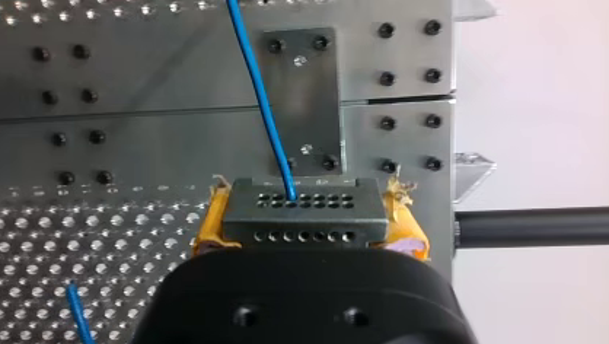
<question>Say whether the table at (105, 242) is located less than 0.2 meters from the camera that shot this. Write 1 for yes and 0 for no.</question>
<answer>0</answer>
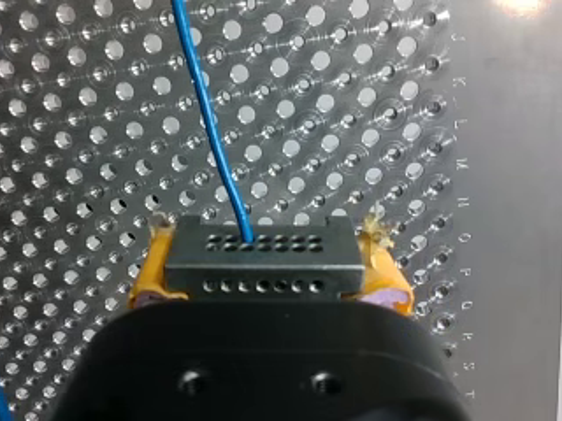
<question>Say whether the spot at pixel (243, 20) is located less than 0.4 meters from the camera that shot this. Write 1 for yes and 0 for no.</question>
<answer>1</answer>
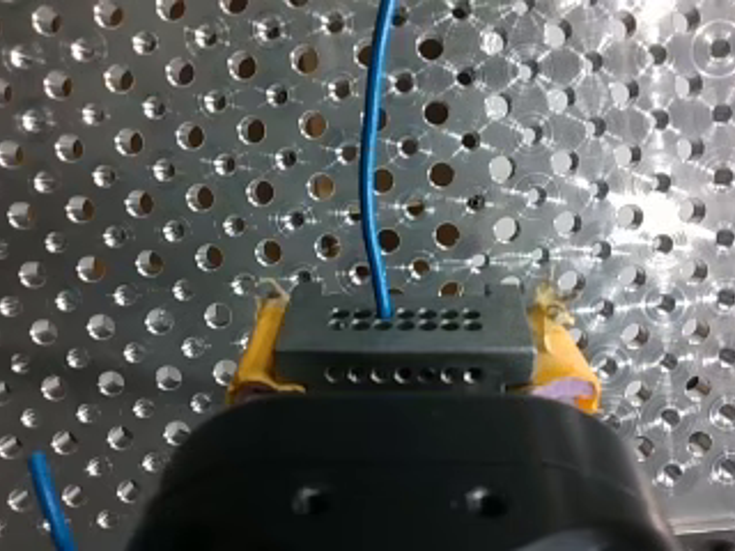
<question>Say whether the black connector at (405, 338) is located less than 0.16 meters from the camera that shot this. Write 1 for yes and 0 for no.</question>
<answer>1</answer>
